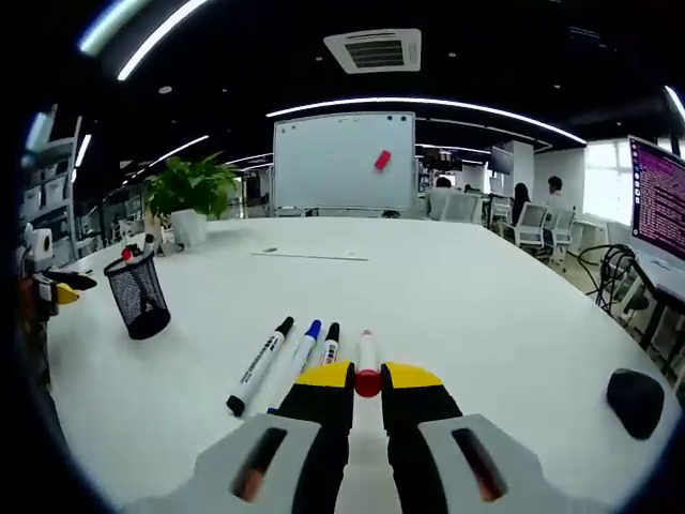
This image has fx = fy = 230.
[request] Find the real distance, not the image one, between the spot at pixel (437, 198) and the spot at pixel (393, 384). (in inches) Tell me briefly.
[reply] Roughly 101.6 inches.
[request] I'm wondering how far the spot at pixel (506, 205) is from the spot at pixel (278, 396). (in inches) Tell me briefly.
[reply] ~156.3 inches
[request] Need depth of the spot at pixel (506, 205) from the camera. (in inches) Tell me briefly.
[reply] It's 120.5 inches away.
[request] The spot at pixel (204, 386): more than 10 inches from the lens or not? Answer yes or no.
[reply] no
[request] What's the depth of the spot at pixel (274, 243) in this frame, in inches? Tell me briefly.
[reply] Roughly 24.4 inches.
[request] What distance separates the spot at pixel (237, 359) from the camera, in inches? Tell me briefly.
[reply] About 7.5 inches from the camera.
